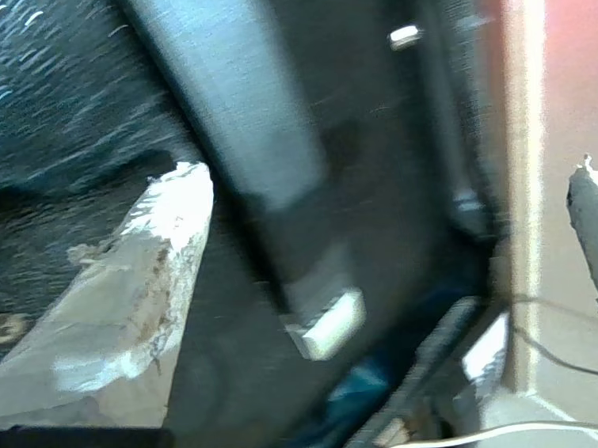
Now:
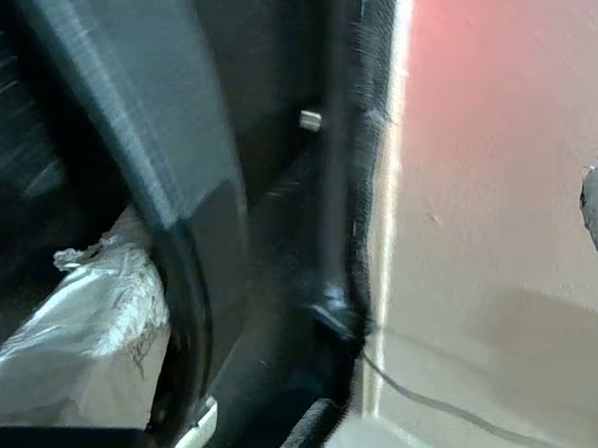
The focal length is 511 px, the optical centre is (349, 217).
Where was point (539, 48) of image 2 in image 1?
out of view
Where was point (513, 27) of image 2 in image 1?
out of view
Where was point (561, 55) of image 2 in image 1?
out of view
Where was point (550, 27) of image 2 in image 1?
out of view
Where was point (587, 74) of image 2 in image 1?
out of view
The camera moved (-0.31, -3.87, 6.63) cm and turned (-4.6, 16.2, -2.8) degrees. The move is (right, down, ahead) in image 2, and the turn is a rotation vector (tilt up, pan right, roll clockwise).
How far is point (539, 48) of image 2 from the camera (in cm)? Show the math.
Match in image 1: out of view, so can't triangulate
Depth: about 28.9 cm
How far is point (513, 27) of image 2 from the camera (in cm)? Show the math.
Match in image 1: out of view, so can't triangulate
Depth: about 29.0 cm
